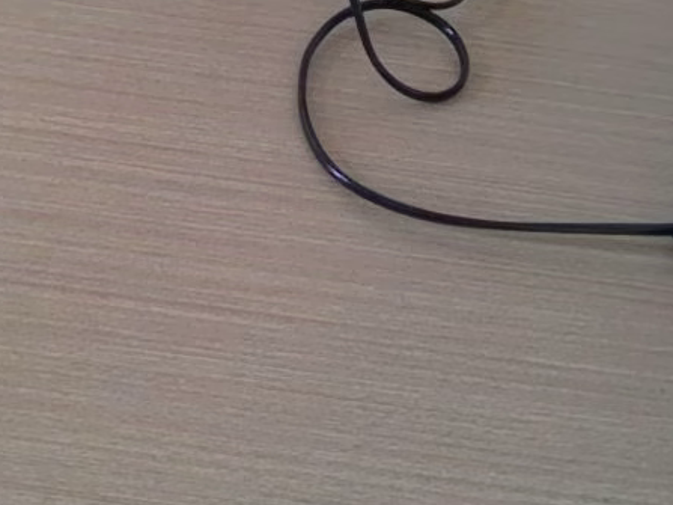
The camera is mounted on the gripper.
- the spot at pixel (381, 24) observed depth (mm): 430
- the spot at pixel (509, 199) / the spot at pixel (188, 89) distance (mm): 133
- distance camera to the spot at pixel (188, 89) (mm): 387
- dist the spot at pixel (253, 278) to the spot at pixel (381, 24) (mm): 151
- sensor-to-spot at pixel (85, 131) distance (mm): 364
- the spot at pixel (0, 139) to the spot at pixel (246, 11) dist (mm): 126
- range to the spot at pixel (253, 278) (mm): 337
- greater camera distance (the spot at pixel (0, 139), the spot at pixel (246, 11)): spot at pixel (246, 11)
